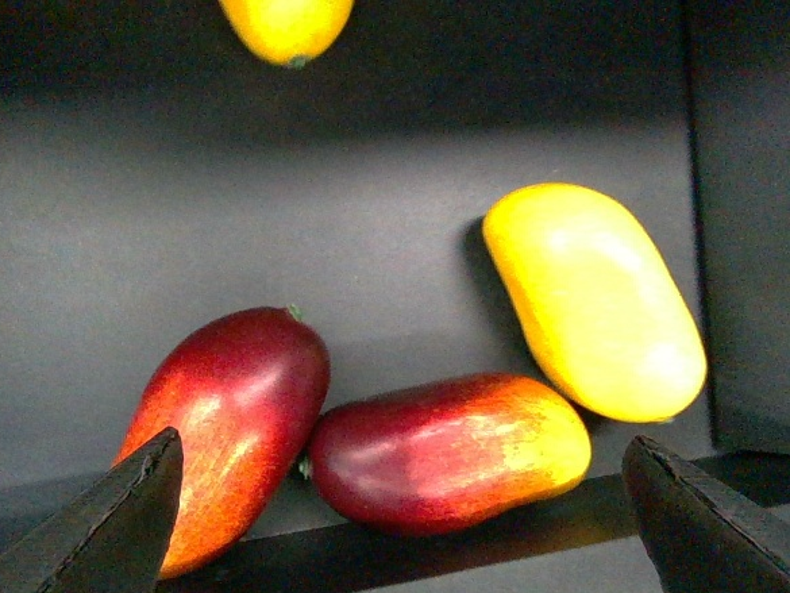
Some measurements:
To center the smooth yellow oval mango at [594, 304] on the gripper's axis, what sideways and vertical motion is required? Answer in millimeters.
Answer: Right: 89 millimeters and down: 31 millimeters
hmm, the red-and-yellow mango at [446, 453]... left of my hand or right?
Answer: Right
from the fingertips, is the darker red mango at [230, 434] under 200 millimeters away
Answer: Yes
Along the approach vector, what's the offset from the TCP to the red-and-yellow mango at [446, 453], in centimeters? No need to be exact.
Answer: About 8 centimeters
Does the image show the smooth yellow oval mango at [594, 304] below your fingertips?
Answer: No
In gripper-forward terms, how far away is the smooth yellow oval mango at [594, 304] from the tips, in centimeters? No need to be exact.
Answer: About 12 centimeters
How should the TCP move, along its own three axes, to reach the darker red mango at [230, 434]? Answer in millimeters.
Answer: Left: 54 millimeters, down: 57 millimeters and forward: 70 millimeters
